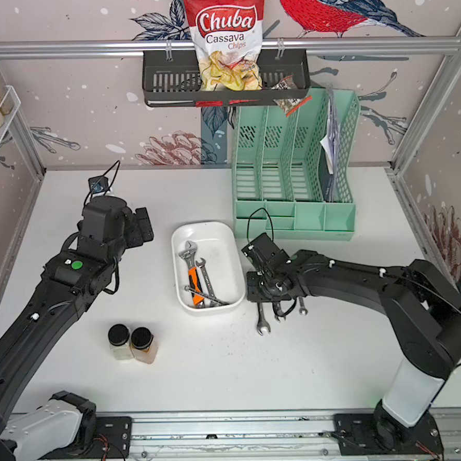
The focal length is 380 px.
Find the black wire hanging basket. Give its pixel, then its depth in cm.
(170, 77), 96.5 cm
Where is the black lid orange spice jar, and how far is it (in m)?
(143, 347), 0.773 m
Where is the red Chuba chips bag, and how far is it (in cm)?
(225, 22), 81.9 cm
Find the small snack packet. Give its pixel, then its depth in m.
(288, 105), 0.915 m
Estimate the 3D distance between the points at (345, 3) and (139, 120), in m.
0.637
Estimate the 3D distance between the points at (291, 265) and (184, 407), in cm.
38.8
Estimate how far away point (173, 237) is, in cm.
98.4
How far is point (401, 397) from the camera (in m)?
0.606
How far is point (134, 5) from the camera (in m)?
0.905
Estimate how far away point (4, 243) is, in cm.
110.5
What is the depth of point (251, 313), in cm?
91.6
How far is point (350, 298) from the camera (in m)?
0.585
